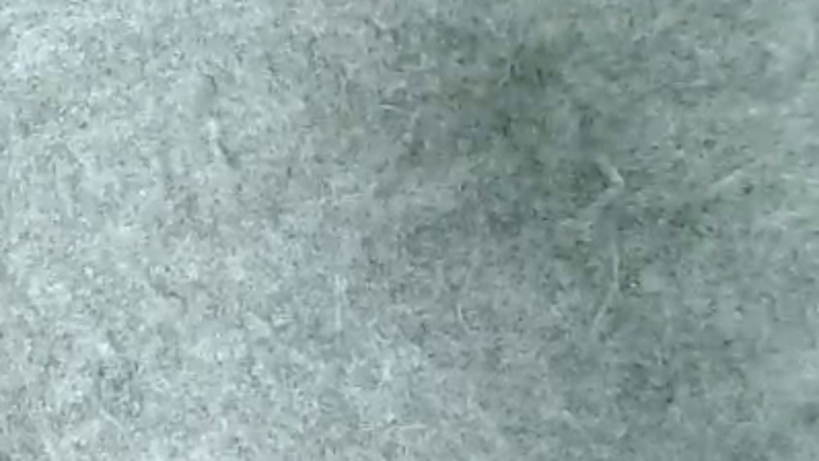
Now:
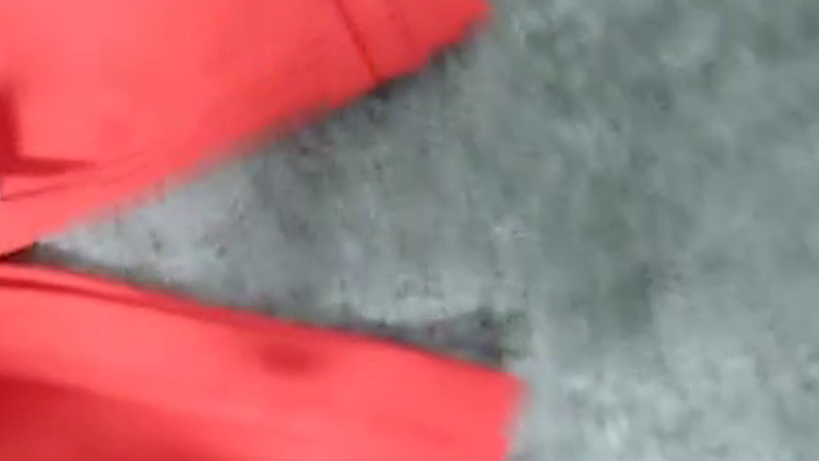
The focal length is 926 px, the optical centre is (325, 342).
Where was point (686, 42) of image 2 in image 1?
out of view
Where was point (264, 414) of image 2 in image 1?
out of view
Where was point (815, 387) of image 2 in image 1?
[100, 287]
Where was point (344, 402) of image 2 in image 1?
out of view
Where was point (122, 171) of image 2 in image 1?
out of view
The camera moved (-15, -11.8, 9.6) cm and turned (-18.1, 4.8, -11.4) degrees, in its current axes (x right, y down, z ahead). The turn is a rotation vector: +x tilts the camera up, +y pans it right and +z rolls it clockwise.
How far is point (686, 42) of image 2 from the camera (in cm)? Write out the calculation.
In image 1: out of view, so can't triangulate
Depth ~ 13.1 cm
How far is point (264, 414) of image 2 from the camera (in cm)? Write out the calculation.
In image 1: out of view, so can't triangulate
Depth ~ 14.5 cm
